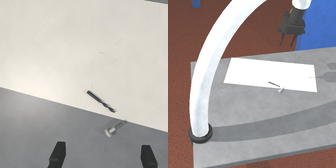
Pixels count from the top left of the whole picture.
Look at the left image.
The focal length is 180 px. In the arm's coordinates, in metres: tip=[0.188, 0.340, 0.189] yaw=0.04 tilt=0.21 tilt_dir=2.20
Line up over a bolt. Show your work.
Bolt: pixel (113, 129)
Where the gripper would land: (118, 98)
Gap right in the picture ≈ -0.007 m
Gap up in the picture ≈ -0.053 m
Picture right, in the arm's axes = (cos(yaw), sin(yaw)) = (cos(0.04), sin(0.04)) = (0.999, 0.040)
Picture up, in the arm's axes = (-sin(yaw), cos(yaw)) = (-0.040, 0.999)
Move = gap right × picture right + gap up × picture up = -0.007 × (0.999, 0.040) + (-0.053) × (-0.040, 0.999) = (-0.005, -0.053) m
Goal = tip + move = (0.188, 0.340) + (-0.005, -0.053) = (0.183, 0.287) m
Length of the move = √((-0.005)² + (-0.053)²) = 0.053 m
Lined up before the move (within 0.02 m)? 0.053 ≥ 0.02, so no
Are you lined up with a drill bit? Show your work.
Drill bit: pixel (99, 101)
Where the gripper would land: (118, 98)
Gap right in the picture ≈ -0.032 m
Gap up in the picture ≈ -0.006 m
Picture right, in the arm's axes = (cos(yaw), sin(yaw)) = (cos(0.04), sin(0.04)) = (0.999, 0.040)
Picture up, in the arm's axes = (-sin(yaw), cos(yaw)) = (-0.040, 0.999)
Move = gap right × picture right + gap up × picture up = -0.032 × (0.999, 0.040) + (-0.006) × (-0.040, 0.999) = (-0.032, -0.007) m
Goal = tip + move = (0.188, 0.340) + (-0.032, -0.007) = (0.156, 0.333) m
Length of the move = √((-0.032)² + (-0.007)²) = 0.033 m
Lined up (within 0.02 m)? 0.033 ≥ 0.02, so no
